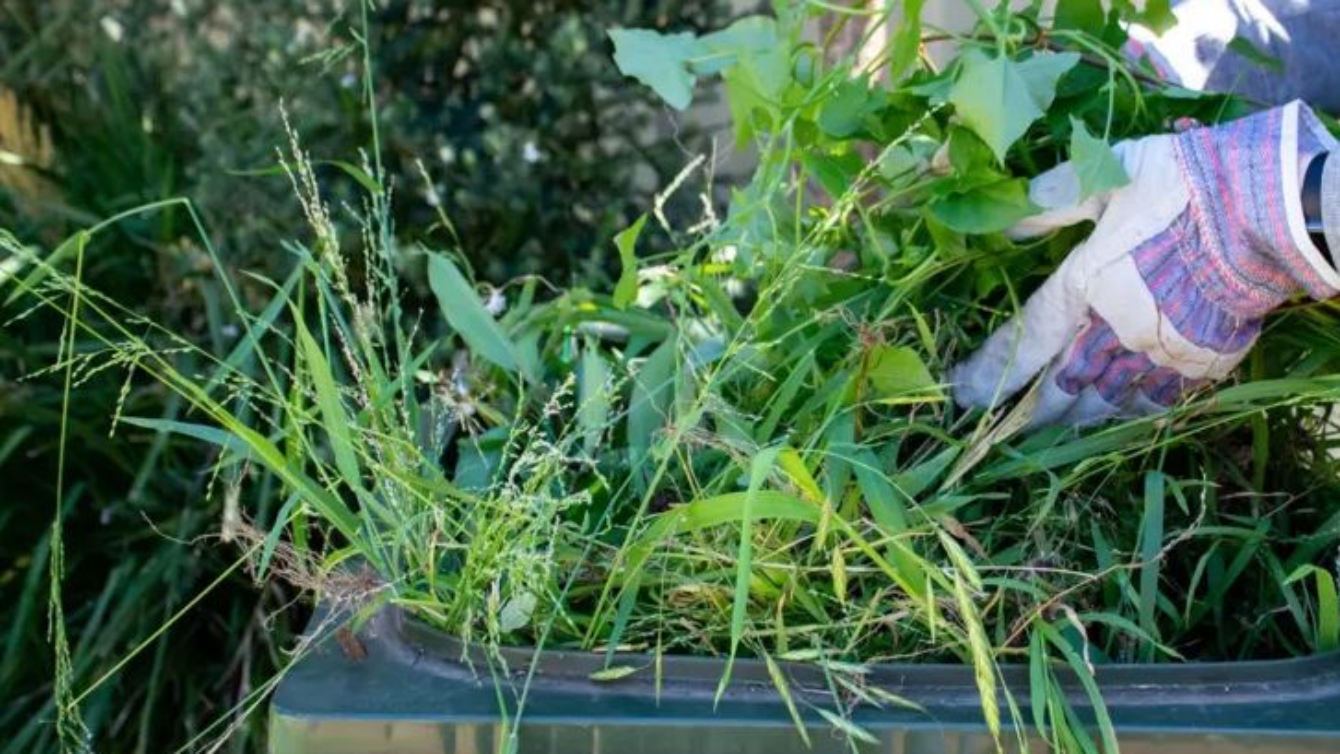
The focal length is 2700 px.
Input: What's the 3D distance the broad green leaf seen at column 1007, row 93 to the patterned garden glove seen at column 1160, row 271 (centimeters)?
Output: Around 13.2 cm.
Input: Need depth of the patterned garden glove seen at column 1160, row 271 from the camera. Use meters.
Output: About 1.303 m from the camera.
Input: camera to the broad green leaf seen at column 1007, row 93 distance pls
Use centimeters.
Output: I'd estimate 122.7 cm.
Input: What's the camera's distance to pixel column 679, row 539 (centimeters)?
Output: 124.6 cm, roughly.
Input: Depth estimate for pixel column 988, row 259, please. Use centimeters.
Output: It's 136.0 cm away.
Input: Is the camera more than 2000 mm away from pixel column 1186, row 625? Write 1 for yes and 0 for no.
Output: 0
